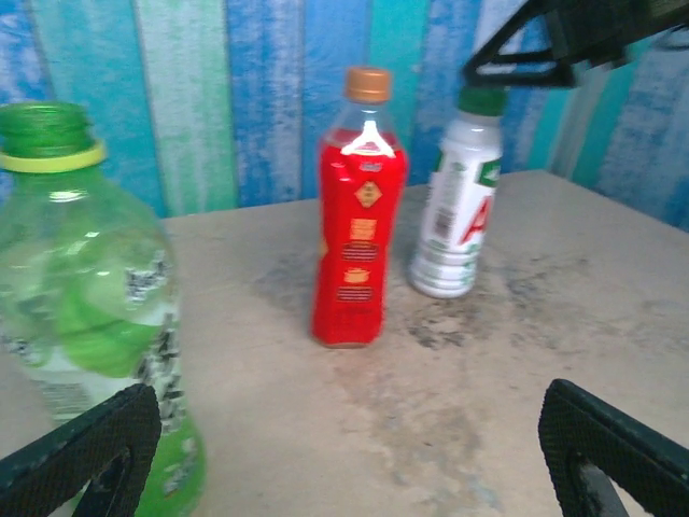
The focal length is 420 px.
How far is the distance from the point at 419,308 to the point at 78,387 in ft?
1.032

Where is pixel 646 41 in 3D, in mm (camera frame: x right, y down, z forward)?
(496, -359, 687)

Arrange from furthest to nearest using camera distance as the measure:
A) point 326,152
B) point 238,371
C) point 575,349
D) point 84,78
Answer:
point 84,78 > point 575,349 > point 238,371 > point 326,152

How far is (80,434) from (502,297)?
1.419ft

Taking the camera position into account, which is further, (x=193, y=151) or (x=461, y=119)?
(x=193, y=151)

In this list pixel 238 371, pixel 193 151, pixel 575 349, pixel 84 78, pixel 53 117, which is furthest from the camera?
pixel 193 151

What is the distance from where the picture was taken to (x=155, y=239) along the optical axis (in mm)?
165

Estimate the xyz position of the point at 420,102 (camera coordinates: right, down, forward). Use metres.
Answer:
(0.115, -0.243, 0.654)

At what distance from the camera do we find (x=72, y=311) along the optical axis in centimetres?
14.0

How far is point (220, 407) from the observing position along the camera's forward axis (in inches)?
11.82

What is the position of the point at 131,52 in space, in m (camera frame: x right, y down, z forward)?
(-0.235, -0.227, 0.456)

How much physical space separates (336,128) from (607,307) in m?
0.355

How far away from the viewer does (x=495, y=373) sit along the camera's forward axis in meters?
0.351

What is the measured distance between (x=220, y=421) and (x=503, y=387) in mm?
220

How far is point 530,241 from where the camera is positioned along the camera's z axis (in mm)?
561

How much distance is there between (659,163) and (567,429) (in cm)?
81.2

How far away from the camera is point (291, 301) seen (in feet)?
1.354

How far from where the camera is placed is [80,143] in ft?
0.447

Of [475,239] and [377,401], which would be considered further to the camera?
[475,239]

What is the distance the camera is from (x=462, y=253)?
402 millimetres

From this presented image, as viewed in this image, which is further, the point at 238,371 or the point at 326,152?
the point at 238,371

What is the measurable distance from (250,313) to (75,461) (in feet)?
1.082

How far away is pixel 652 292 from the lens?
47.9 cm
